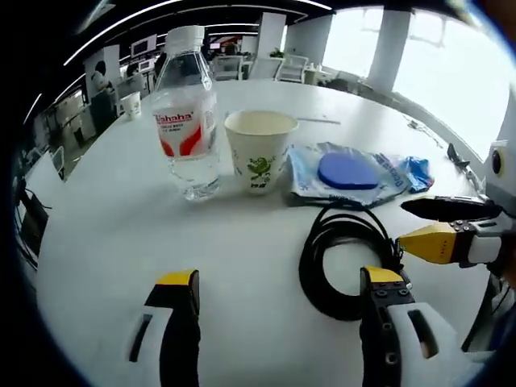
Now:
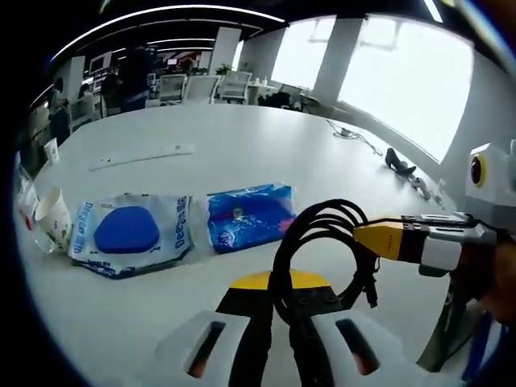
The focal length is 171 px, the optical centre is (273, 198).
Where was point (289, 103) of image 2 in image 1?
[348, 90]
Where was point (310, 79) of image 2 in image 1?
[364, 68]
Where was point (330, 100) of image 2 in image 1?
[386, 90]
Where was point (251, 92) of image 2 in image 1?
[306, 76]
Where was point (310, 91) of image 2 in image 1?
[365, 79]
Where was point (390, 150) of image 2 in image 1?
[451, 145]
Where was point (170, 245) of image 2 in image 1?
[391, 184]
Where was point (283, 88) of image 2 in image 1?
[340, 74]
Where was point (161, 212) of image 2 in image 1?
[368, 162]
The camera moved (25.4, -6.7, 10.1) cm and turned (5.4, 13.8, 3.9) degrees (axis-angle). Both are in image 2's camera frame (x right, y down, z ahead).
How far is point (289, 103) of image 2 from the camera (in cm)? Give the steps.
In image 1: (348, 90)
Lens distortion: too large to triangulate
Estimated depth ≈ 229.8 cm
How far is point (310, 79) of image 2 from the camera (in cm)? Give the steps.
In image 1: (364, 68)
Lens distortion: too large to triangulate
Estimated depth ≈ 256.6 cm
